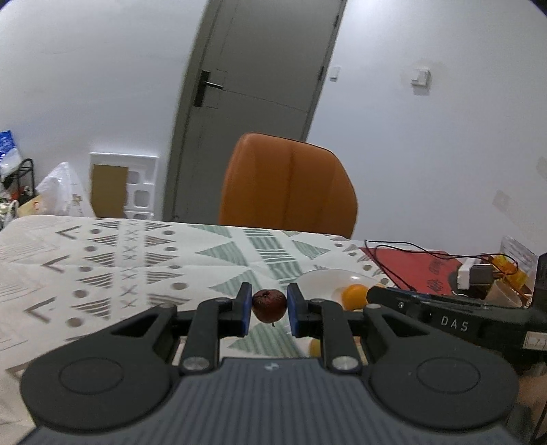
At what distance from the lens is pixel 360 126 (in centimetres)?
122.4

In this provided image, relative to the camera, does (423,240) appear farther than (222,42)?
No

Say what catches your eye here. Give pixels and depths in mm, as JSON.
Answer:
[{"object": "dark red fruit", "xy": [269, 305], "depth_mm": 131}, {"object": "plate", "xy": [325, 279], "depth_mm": 345}, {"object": "patterned tabletop", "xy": [136, 259], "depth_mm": 315}]

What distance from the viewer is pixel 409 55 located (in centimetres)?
86.4

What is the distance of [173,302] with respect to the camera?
10.38 inches

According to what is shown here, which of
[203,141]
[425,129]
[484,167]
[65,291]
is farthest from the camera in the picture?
[203,141]

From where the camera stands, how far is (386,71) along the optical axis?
3.328 ft

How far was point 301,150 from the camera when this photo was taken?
2.589ft

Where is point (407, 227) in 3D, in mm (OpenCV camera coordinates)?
(570, -5, 965)

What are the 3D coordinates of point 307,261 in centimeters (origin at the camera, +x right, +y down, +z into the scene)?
(6.1, 5.5, 42.7)

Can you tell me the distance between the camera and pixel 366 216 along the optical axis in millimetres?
1195

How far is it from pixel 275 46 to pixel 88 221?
60.67 inches

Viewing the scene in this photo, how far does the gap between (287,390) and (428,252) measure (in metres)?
0.775

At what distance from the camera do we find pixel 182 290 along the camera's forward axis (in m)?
0.284

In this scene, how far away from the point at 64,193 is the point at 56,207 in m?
0.101

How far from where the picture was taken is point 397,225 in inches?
39.77

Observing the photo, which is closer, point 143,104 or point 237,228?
point 237,228

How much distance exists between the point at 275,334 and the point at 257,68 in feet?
5.154
